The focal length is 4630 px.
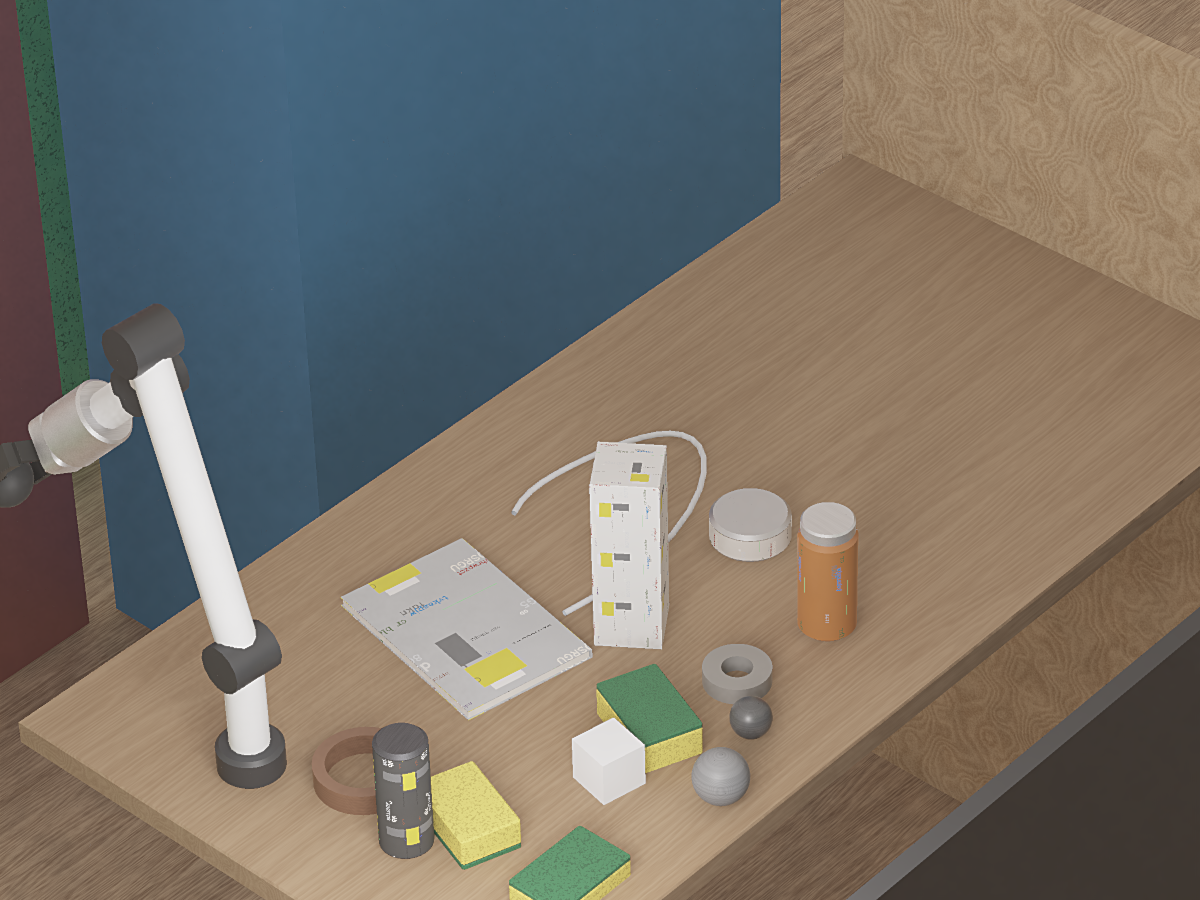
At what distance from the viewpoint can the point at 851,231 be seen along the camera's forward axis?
519.4 cm

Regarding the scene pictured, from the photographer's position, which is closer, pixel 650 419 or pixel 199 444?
pixel 650 419

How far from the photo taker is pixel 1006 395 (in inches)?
194.98

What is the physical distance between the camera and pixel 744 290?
5111 mm

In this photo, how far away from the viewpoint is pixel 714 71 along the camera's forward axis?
589.5cm

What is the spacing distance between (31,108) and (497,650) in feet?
5.313

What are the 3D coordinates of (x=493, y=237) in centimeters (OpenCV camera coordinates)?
(-13.1, -26.1, 567.7)

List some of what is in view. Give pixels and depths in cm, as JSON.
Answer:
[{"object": "sponge", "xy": [652, 715], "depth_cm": 450.2}]

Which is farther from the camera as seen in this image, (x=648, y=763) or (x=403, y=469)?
(x=403, y=469)

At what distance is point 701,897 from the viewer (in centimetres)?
564.4

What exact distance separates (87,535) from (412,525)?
1498 mm

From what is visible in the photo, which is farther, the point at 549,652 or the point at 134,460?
the point at 134,460

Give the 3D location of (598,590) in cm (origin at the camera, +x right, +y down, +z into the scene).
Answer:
(-0.1, 14.0, 460.0)

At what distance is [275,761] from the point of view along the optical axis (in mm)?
4479

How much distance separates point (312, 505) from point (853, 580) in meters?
1.201

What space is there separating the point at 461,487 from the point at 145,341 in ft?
2.189

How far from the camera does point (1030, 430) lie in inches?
193.08

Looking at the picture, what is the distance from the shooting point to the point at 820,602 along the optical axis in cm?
460.5
